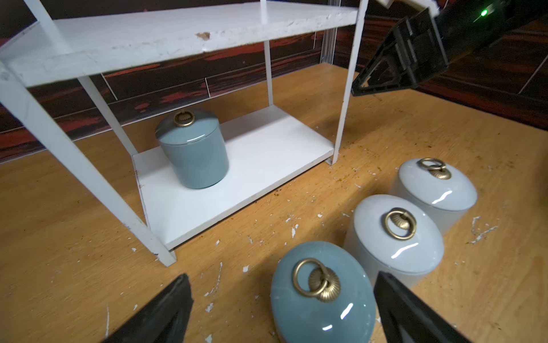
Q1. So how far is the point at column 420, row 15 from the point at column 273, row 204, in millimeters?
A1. 268 millimeters

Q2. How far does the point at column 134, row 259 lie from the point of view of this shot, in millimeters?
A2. 238 millimeters

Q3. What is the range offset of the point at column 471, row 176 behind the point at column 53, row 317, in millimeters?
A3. 125 millimeters

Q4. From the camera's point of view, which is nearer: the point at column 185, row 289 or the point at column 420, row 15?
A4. the point at column 185, row 289

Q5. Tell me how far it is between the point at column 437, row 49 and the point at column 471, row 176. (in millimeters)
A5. 238 millimeters

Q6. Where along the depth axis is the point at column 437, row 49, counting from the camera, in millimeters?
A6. 198 millimeters

